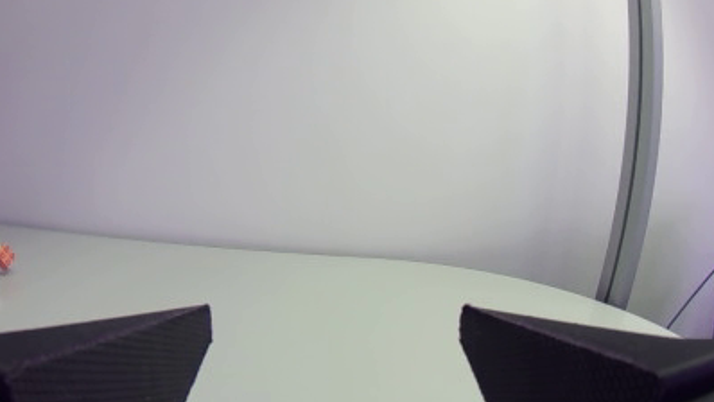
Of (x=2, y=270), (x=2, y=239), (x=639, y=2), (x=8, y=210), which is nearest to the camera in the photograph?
(x=2, y=270)

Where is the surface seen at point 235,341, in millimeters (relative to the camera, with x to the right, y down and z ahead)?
(-139, 162, 437)

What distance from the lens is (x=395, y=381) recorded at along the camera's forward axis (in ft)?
1.285

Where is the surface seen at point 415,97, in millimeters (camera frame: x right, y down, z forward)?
(113, -198, 766)

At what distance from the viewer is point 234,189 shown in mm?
772

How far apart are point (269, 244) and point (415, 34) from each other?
502mm

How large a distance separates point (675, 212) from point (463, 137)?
0.655m

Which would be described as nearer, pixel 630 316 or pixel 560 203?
pixel 630 316

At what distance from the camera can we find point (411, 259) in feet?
2.713

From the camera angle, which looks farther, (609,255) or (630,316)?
(609,255)

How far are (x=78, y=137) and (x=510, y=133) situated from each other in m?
0.912

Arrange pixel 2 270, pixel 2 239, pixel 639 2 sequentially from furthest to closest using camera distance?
pixel 2 239 → pixel 639 2 → pixel 2 270

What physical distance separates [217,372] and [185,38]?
24.70 inches

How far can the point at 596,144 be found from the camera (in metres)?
0.812

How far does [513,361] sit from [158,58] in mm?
823

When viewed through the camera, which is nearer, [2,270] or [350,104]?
[2,270]

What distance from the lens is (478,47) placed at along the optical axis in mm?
756

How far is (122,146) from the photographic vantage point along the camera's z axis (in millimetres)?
735

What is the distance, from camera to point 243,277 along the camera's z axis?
629 mm

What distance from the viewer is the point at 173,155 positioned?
74.8 cm

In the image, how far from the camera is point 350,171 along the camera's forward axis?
0.784 metres

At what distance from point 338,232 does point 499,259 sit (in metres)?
0.355

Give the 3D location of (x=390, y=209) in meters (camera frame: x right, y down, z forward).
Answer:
(0.065, 0.016, 0.803)
